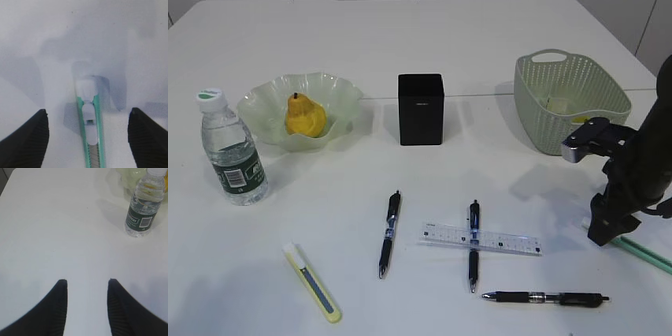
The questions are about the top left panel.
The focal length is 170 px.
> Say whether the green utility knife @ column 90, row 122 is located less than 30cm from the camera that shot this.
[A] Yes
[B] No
A
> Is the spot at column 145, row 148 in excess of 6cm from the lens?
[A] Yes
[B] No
A
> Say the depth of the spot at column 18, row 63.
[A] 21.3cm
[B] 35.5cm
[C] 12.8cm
C
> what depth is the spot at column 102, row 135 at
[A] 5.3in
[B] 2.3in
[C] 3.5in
A
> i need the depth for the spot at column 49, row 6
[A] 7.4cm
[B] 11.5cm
B
